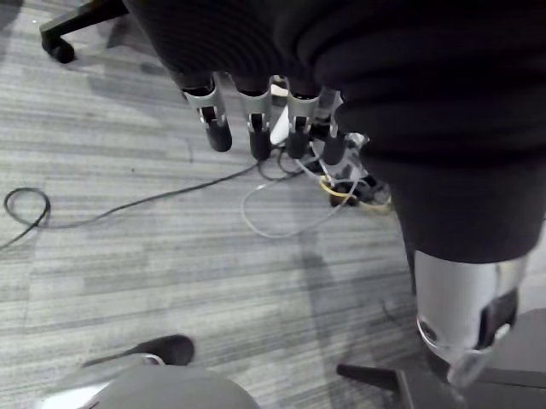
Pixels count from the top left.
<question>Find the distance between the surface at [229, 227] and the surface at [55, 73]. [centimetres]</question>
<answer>about 59.4 cm</answer>
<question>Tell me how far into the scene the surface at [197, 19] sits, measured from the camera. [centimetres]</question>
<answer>about 6.2 cm</answer>
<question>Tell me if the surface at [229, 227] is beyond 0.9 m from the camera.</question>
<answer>no</answer>
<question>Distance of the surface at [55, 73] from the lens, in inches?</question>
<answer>about 25.3 in</answer>
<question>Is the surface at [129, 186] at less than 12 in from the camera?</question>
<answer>no</answer>
